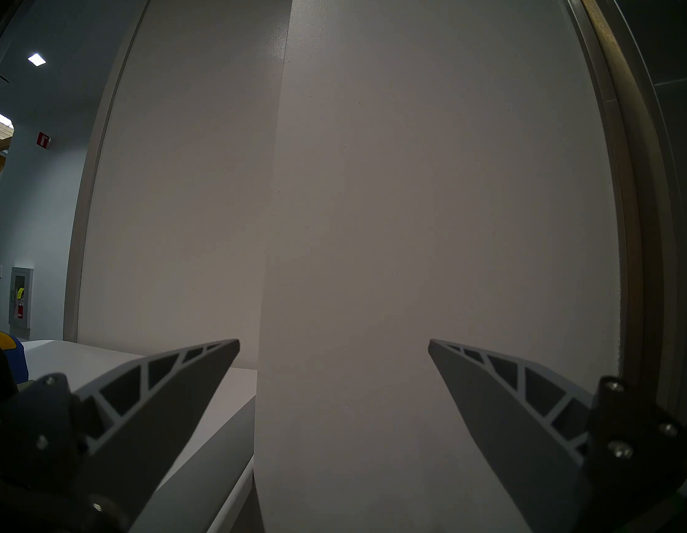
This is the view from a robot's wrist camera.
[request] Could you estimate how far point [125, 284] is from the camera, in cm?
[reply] 49.1 centimeters
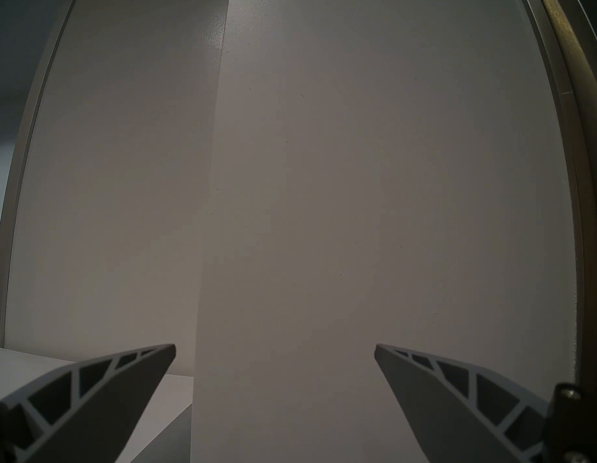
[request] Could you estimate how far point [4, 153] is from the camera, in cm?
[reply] 216.4 centimeters
